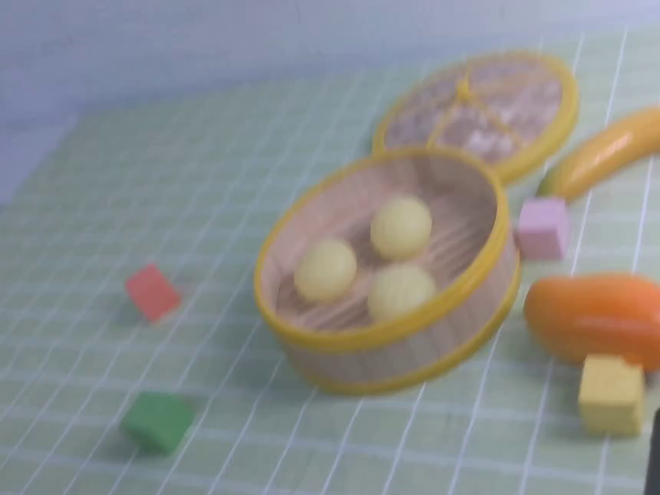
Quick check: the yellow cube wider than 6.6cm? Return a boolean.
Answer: false
